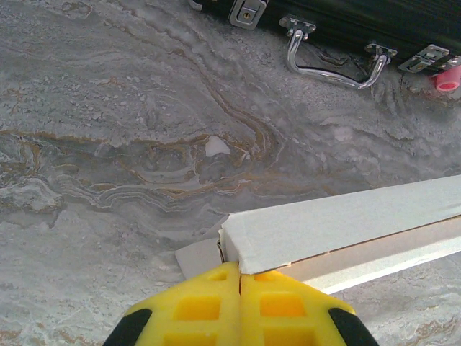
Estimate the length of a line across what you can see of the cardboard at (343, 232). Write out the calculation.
Real size ≈ 3.9 cm
Edges: (337, 196), (353, 285)
Size in the image = √((353 - 337)² + (285 - 196)²) = 90 px
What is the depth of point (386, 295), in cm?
26.1
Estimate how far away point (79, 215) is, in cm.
20.0
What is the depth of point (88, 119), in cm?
21.5
